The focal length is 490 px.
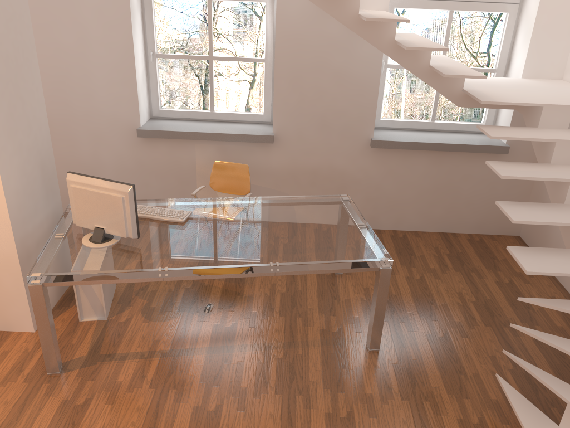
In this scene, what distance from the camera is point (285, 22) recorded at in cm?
442

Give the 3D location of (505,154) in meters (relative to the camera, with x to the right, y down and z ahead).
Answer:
(2.19, -0.59, 4.90)

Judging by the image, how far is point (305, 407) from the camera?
3.03 metres

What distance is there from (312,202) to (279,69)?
142 cm

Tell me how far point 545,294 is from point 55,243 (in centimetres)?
393

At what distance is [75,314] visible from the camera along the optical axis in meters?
3.77

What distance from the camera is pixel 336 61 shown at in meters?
4.56

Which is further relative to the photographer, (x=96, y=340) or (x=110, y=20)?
(x=110, y=20)

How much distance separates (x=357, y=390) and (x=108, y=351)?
171 cm

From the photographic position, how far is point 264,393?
3123 mm

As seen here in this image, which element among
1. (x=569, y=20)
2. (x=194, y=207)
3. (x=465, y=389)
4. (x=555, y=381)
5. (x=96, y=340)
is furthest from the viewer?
(x=569, y=20)

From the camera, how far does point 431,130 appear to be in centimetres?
517

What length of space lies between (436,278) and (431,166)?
3.91ft

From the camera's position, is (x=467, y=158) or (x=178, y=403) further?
(x=467, y=158)

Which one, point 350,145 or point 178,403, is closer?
point 178,403

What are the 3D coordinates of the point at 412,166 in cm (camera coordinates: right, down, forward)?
(129, -48, 497)

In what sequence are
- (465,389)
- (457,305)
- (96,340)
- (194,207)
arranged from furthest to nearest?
(457,305) → (194,207) → (96,340) → (465,389)

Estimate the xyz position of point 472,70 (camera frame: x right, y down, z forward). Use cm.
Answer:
(141, -108, 372)

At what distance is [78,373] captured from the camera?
10.5ft

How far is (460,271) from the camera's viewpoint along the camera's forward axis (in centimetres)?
456

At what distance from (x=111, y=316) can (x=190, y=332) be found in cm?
65

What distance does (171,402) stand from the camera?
303 cm

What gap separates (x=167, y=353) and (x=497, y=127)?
2.86 meters
